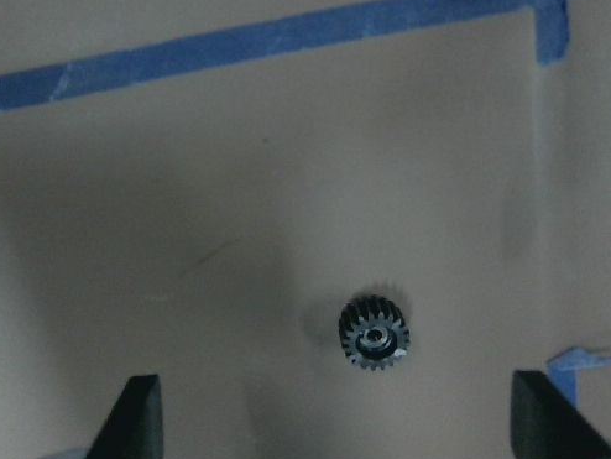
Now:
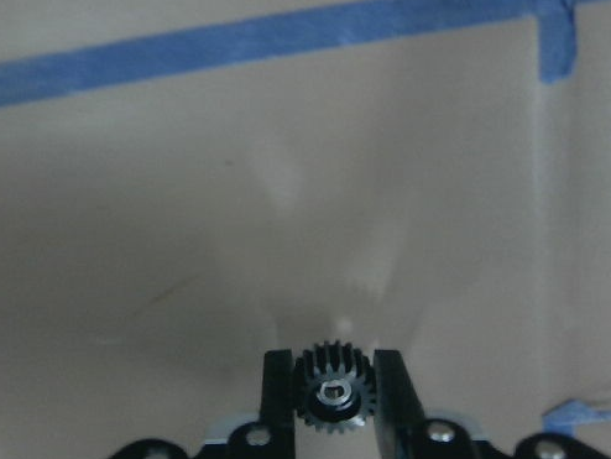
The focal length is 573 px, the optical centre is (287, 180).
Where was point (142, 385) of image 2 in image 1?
[194, 338]
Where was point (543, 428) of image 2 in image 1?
[549, 373]
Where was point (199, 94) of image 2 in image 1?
[242, 83]
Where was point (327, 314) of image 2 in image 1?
[354, 274]
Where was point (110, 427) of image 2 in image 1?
[166, 376]
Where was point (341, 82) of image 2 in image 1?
[364, 69]
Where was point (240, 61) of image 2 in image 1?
[277, 53]
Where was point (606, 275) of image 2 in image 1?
[601, 235]
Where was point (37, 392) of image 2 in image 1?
[103, 346]
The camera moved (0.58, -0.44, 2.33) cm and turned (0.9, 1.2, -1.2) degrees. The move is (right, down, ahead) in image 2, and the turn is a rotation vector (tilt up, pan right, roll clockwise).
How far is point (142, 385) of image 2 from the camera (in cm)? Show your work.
Same point in image 1: (194, 338)
Lens distortion: small
With the camera's turn undone = (194, 338) rotated by (-0.9, -1.2, 1.2) degrees = (178, 346)
Shift in y = 346 - 385 = -39 px
Pixels from centre = 346 - 180 = 166 px
Depth = (focal length · move down - pixels from centre · move ahead) / shift = (573 · (-0.44) - 166 · 2.33) / (-39) = (-252.12 - 386.78) / (-39) = -638.9 / (-39) = 16.4 cm
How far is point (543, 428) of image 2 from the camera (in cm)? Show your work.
Same point in image 1: (549, 373)
Lens distortion: small
With the camera's turn undone = (549, 373) rotated by (-0.9, -1.2, 1.2) degrees = (532, 387)
Shift in y = 387 - 428 = -41 px
Pixels from centre = 387 - 180 = 207 px
Depth = (focal length · move down - pixels from centre · move ahead) / shift = (573 · (-0.44) - 207 · 2.33) / (-41) = (-252.12 - 482.31) / (-41) = -734.43 / (-41) = 17.9 cm
